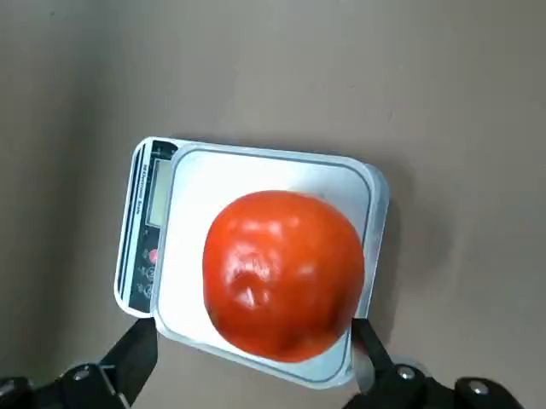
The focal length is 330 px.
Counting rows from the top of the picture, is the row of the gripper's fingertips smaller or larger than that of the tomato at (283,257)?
Larger.
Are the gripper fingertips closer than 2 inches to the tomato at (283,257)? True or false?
True.
